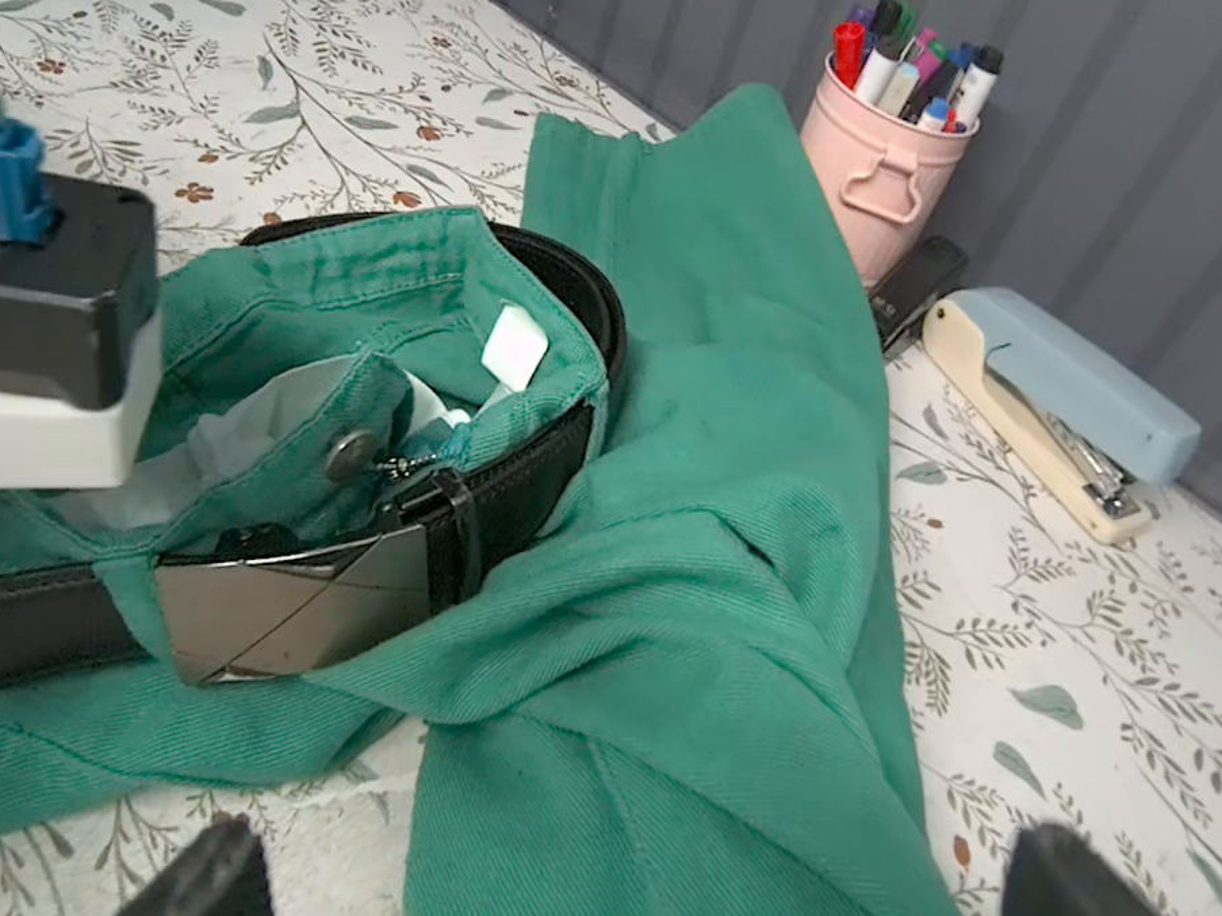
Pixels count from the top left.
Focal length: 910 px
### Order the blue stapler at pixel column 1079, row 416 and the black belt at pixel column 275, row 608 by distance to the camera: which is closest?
The black belt.

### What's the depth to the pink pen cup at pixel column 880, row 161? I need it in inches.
19.2 inches.

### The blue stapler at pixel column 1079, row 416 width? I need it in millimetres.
65 millimetres.

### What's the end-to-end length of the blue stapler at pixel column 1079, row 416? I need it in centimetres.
14.5 centimetres.

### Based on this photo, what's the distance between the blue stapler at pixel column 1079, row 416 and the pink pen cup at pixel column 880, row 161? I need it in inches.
6.3 inches.

